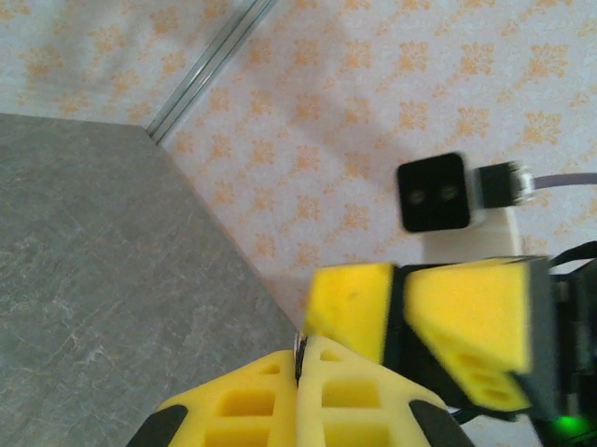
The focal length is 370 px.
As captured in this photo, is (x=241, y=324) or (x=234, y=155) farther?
(x=234, y=155)

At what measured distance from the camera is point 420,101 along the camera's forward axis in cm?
60.0

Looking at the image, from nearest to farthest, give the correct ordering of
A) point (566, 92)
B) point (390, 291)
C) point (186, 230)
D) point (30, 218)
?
point (390, 291) < point (30, 218) < point (566, 92) < point (186, 230)

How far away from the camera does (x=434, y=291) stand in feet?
0.370

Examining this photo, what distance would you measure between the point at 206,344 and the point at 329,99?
0.458m

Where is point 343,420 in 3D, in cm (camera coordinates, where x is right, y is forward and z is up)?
(0.8, 5.8, -3.2)

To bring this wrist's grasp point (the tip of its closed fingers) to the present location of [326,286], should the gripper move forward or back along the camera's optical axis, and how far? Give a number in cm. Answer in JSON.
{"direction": "forward", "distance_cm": 5.5}

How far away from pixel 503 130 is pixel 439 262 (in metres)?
0.457

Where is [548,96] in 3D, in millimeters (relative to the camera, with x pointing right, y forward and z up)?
(373, 533, 188)

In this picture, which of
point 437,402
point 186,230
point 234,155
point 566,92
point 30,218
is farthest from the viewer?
point 234,155

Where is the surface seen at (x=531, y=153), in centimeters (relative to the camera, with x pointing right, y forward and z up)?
(36.1, 55.3, 10.9)

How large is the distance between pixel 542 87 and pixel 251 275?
1.863ft

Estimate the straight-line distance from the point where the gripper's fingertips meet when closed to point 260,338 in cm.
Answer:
54.8

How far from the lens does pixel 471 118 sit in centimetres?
57.6

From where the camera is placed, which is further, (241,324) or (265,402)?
(241,324)

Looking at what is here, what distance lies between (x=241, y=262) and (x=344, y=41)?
1.447ft

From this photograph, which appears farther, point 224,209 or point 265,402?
point 224,209

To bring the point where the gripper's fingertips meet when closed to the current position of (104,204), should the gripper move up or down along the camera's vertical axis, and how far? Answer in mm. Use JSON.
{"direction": "up", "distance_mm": 65}

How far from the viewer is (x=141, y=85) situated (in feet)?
2.179

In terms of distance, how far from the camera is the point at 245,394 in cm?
7.1

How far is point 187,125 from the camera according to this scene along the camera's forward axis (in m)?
0.777

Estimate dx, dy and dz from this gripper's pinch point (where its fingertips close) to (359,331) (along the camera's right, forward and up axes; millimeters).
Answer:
(27, 65, -11)

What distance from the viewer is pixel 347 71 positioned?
0.635m

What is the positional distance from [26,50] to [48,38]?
0.105ft

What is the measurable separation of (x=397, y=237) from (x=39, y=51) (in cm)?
60.5

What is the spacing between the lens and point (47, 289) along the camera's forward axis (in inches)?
16.09

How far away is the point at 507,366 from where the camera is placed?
10.4cm
